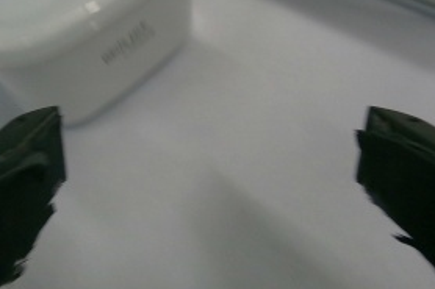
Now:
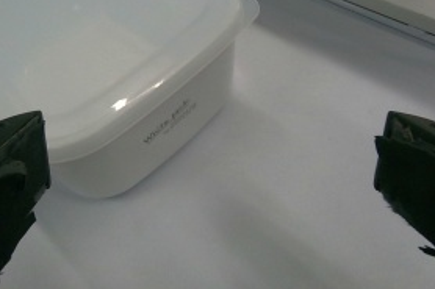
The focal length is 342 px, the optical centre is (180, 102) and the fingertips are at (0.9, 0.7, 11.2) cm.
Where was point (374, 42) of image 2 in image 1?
out of view
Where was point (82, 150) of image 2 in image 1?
[35, 54]
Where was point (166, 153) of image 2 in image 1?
[125, 82]
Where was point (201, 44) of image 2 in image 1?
out of view
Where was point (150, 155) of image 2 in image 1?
[111, 78]
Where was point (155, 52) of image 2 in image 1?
out of view
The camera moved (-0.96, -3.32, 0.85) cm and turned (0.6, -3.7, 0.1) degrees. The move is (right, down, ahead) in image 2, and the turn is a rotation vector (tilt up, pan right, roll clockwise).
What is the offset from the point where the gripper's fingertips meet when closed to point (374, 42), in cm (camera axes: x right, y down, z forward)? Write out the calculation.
Match in image 1: out of view, so can't triangulate
Estimated depth ~ 20.1 cm
Right of the camera = (x - centre x) * depth / focal length = (374 - 180) * 20.1 / 342 = 11.4 cm
Down from the camera = (y - centre y) * depth / focal length = (42 - 102) * 20.1 / 342 = -3.5 cm
From the fingertips = (right, down, depth) - fingertips = (11.4, -3.5, 20.1) - (0.9, 0.7, 11.2) = (10.5, -4.2, 8.9) cm
Between the fingers? no
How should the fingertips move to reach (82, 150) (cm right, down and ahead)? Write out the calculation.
Match in image 1: (35, 54)
Lens distortion: small
With the camera's turn undone = (35, 54) rotated by (-0.6, 3.7, -0.1) degrees = (60, 59)
Disparity in y = 59 - 150 = -91 px
Pixels from centre = 59 - 102 = -43 px
Depth = (focal length * move down - pixels from centre * move ahead) / disparity = (342 * (-3.32) - (-43) * 0.85) / (-91) = (-1135.44 - (-36.55)) / (-91) = -1098.89 / (-91) = 12.1 cm
Right of the camera = (x - centre x) * depth / focal length = (82 - 180) * 12.1 / 342 = -3.5 cm
Down from the camera = (y - centre y) * depth / focal length = (150 - 102) * 12.1 / 342 = 1.7 cm
From the fingertips = (right, down, depth) - fingertips = (-3.5, 1.7, 12.1) - (0.9, 0.7, 11.2) = (-4.4, 1.0, 0.9) cm
Between the fingers? maybe
